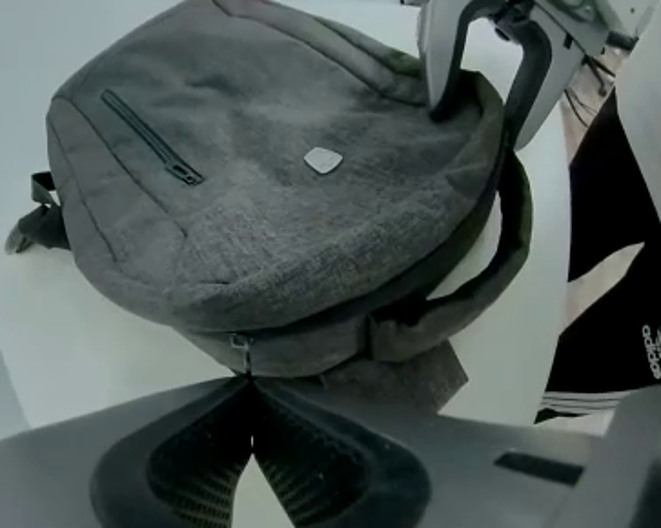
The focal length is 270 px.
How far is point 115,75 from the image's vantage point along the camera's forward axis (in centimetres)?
18.8

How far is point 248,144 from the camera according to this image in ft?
0.617

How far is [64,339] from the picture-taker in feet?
0.501

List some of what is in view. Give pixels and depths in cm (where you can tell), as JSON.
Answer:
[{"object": "slanted pocket zip", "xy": [148, 135], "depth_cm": 18.2}, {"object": "small light badge", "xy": [321, 161]}]

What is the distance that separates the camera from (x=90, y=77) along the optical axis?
0.596ft

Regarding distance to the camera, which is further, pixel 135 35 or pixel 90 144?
pixel 135 35

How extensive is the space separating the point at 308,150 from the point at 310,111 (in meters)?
0.045

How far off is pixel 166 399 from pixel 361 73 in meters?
0.268

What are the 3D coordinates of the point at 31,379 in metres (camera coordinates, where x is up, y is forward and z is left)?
(-0.109, 0.137, 0.241)

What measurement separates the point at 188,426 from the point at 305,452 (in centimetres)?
3.6

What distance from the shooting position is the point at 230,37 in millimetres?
214

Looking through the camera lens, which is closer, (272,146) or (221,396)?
(221,396)

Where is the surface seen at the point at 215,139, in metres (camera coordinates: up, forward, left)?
(0.099, 0.190, 0.086)

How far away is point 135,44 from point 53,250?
249 mm

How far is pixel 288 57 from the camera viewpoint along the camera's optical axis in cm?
21.6

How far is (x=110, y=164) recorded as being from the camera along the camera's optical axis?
0.166 metres

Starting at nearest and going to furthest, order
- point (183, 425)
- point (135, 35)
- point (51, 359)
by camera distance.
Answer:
point (183, 425) < point (51, 359) < point (135, 35)

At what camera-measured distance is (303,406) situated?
8.5cm
